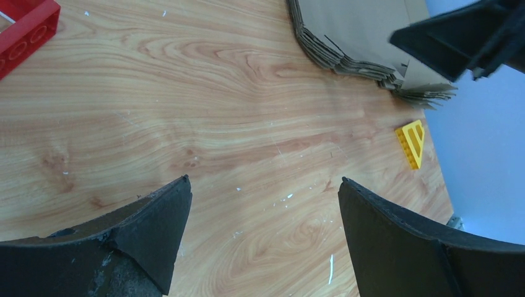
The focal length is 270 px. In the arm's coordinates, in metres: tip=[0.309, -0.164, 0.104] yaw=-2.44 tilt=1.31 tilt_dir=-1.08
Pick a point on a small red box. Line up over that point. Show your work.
Small red box: at (33, 15)
Going straight down, the gripper lands at: (189, 202)
Gap right in the picture ≈ -0.120 m
Gap up in the picture ≈ 0.084 m
Picture right, in the arm's axes = (cos(yaw), sin(yaw)) = (cos(-2.44), sin(-2.44)) = (-0.764, -0.645)
Picture up, in the arm's axes = (-sin(yaw), cos(yaw)) = (0.645, -0.764)
Move = gap right × picture right + gap up × picture up = -0.120 × (-0.764, -0.645) + 0.084 × (0.645, -0.764) = (0.146, 0.013) m
Goal = tip + move = (0.309, -0.164) + (0.146, 0.013) = (0.455, -0.151) m
Distance to move = √(0.146² + 0.013²) = 0.147 m
Lined up before moving (within 0.02 m)? 0.147 ≥ 0.02, so no
